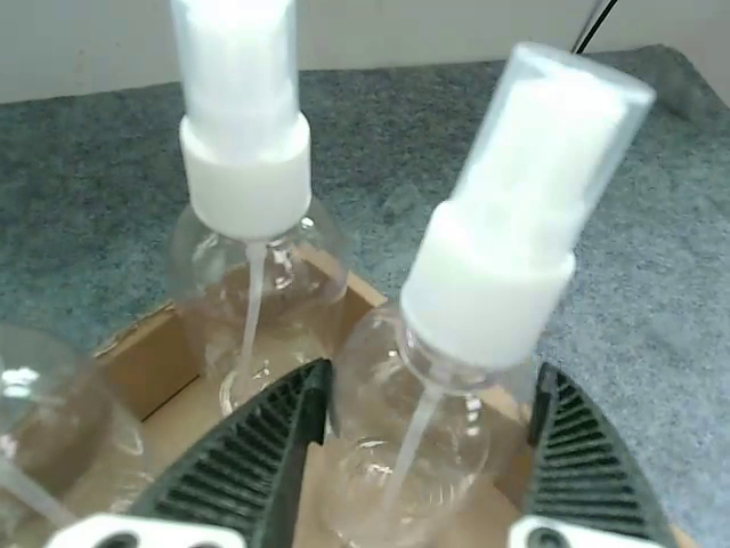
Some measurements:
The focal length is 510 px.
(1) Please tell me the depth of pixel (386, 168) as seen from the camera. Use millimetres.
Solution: Close to 268 millimetres.
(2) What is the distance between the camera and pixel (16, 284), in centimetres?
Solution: Around 20.0 centimetres.
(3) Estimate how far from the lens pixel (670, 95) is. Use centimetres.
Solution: It's 34.2 centimetres away.
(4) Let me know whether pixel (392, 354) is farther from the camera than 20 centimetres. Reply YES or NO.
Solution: NO.
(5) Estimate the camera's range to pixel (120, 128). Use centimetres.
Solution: Estimated at 25.9 centimetres.
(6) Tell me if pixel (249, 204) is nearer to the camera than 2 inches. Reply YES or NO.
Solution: NO.
